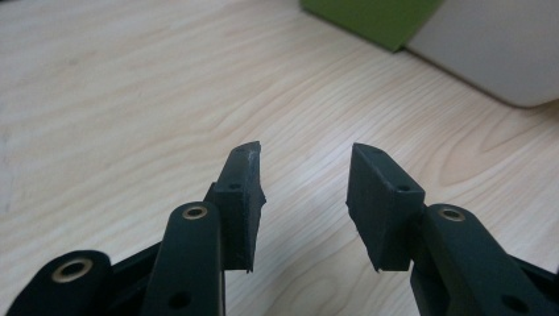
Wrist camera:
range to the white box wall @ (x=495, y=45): 18.1 centimeters
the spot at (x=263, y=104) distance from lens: 20.6 centimeters
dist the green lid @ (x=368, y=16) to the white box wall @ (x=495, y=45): 9.6 centimeters
